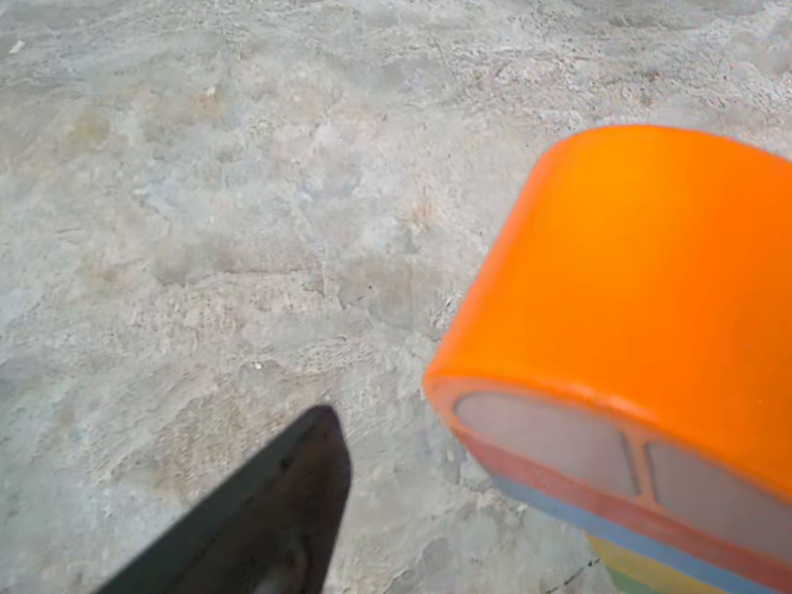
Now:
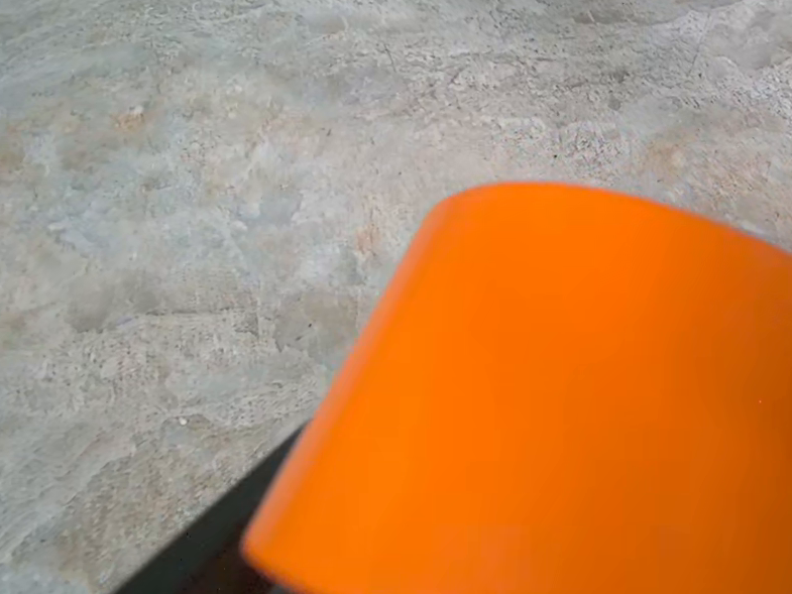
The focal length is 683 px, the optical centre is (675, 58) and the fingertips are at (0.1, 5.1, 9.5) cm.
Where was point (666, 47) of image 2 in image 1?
[693, 51]
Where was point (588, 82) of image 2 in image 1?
[621, 80]
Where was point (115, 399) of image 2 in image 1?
[198, 345]
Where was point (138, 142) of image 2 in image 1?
[212, 120]
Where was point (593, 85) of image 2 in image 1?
[626, 83]
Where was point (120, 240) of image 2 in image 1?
[198, 206]
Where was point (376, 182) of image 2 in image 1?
[428, 163]
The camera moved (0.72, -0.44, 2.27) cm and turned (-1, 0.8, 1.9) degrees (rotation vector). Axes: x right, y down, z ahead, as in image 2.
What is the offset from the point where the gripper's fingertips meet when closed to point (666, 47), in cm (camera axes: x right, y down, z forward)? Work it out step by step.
Same point in image 1: (693, 51)
Lens distortion: small
Corrected for the turn = (693, 51) rotated by (1, -0.8, -1.9) degrees = (683, 39)
Disparity in x = 683 - 666 = 17 px
Pixels from centre = 683 - 675 = 8 px
Depth = (focal length * move right - pixels from centre * move ahead) / disparity = (683 * 0.72 - 8 * 2.27) / 17 = (491.76 - 18.16) / 17 = 473.6 / 17 = 27.9 cm
Right of the camera = (x - centre x) * depth / focal length = (666 - 675) * 27.9 / 683 = -0.4 cm
Down from the camera = (y - centre y) * depth / focal length = (47 - 58) * 27.9 / 683 = -0.4 cm
Offset = (right, down, depth) - fingertips = (-0.4, -0.4, 27.9) - (0.1, 5.1, 9.5) = (-0.5, -5.5, 18.4) cm
Between the fingers? no
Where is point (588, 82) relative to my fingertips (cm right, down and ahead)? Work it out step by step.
Same point in image 1: (621, 80)
Lens distortion: small
Corrected for the turn = (621, 80) rotated by (1, -0.8, -1.9) degrees = (612, 70)
Disparity in x = 612 - 588 = 24 px
Pixels from centre = 612 - 675 = -63 px
Depth = (focal length * move right - pixels from centre * move ahead) / disparity = (683 * 0.72 - (-63) * 2.27) / 24 = (491.76 - (-143.01)) / 24 = 634.77 / 24 = 26.4 cm
Right of the camera = (x - centre x) * depth / focal length = (588 - 675) * 26.4 / 683 = -3.4 cm
Down from the camera = (y - centre y) * depth / focal length = (82 - 58) * 26.4 / 683 = 0.9 cm
Offset = (right, down, depth) - fingertips = (-3.4, 0.9, 26.4) - (0.1, 5.1, 9.5) = (-3.5, -4.2, 16.9) cm
Between the fingers? no
